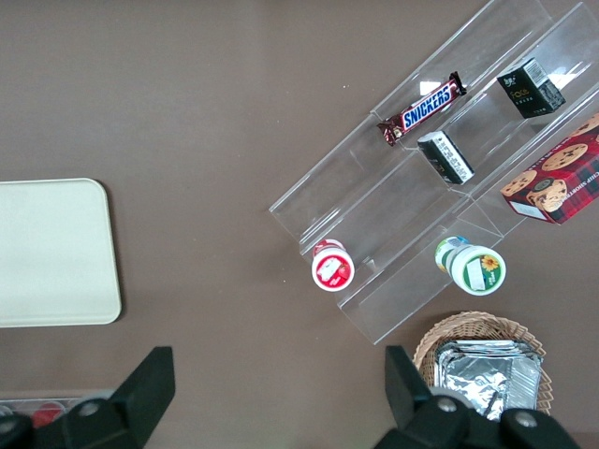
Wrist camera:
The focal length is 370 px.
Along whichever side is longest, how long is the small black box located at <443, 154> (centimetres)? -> 7.3
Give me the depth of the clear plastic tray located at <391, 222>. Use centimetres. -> 62.7
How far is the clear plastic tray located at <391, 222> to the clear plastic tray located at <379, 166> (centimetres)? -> 9.6
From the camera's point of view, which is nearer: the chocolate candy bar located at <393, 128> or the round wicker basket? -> chocolate candy bar
